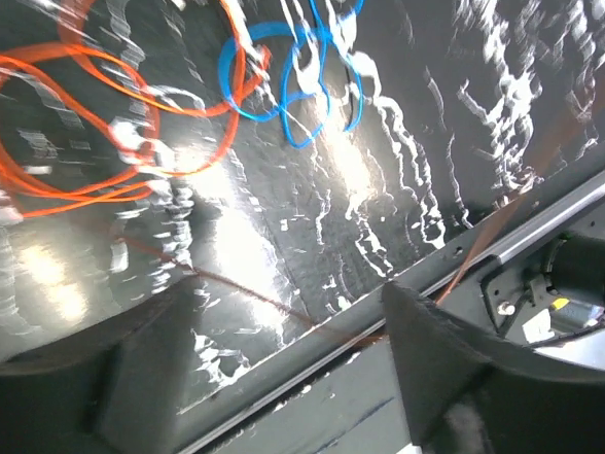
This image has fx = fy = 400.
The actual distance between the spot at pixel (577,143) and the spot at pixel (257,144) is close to 34 centimeters.
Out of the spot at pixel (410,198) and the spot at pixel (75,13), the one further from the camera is the spot at pixel (410,198).
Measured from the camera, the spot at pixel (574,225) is 42 centimeters away.
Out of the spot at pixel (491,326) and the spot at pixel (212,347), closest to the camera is the spot at pixel (212,347).
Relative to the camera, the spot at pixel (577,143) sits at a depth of 41 centimeters.
